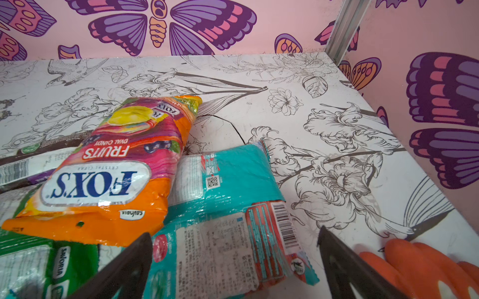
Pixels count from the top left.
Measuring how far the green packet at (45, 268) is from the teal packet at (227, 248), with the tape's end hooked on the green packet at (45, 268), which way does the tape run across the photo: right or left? right
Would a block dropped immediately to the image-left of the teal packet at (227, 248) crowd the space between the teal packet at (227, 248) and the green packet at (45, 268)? yes
